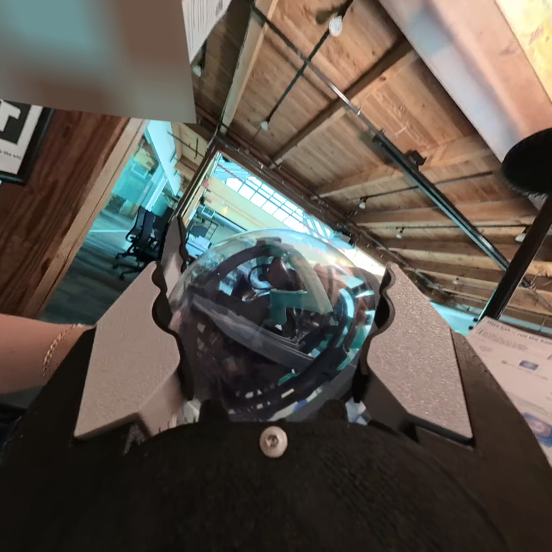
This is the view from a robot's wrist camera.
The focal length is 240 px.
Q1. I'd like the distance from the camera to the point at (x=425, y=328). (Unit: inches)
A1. 3.2 in

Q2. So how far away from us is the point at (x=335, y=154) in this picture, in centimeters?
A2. 426.1 cm

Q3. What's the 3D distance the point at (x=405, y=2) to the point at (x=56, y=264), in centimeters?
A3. 181.7 cm

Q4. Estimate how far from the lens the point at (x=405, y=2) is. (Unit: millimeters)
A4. 1117 mm

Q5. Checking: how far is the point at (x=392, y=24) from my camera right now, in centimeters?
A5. 211.7 cm

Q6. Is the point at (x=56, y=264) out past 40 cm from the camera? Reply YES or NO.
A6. YES

